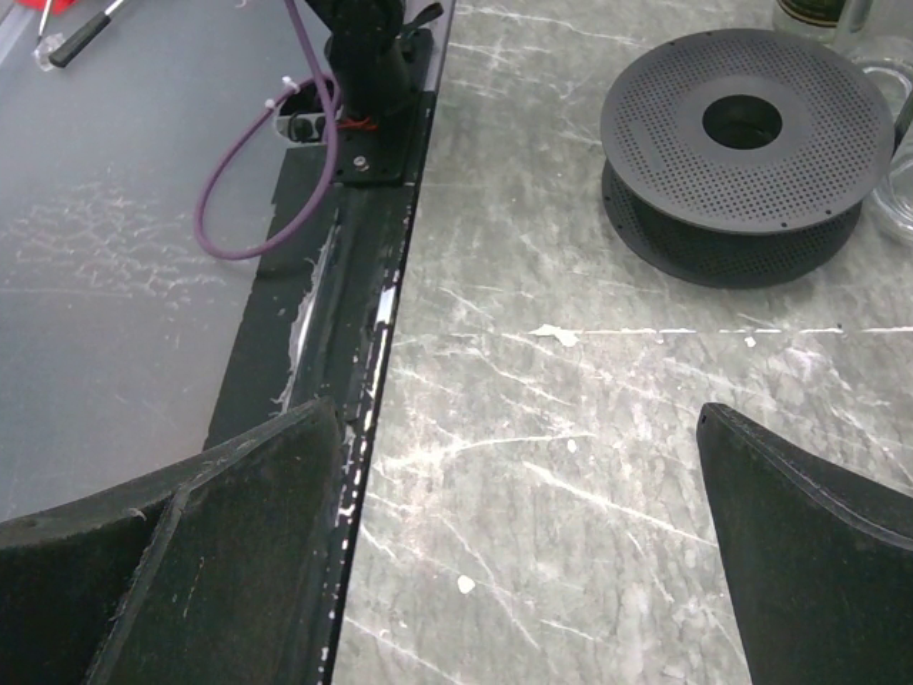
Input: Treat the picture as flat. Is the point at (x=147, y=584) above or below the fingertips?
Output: below
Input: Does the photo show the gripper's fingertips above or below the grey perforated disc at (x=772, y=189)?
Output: below
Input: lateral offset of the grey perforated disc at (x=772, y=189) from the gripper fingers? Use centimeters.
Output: 15.8 to the right
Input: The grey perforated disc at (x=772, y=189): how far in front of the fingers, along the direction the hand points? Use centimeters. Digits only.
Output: 25.3
